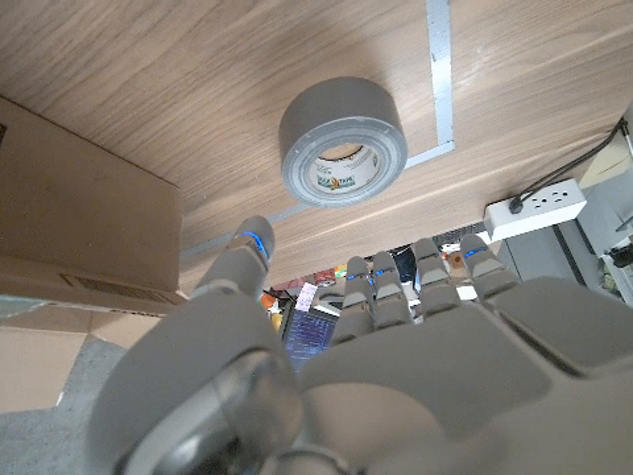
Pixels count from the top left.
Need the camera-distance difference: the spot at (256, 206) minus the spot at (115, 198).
14.0 centimetres.
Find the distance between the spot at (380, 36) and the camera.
26.1 centimetres.
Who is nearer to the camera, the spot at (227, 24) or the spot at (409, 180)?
The spot at (227, 24).
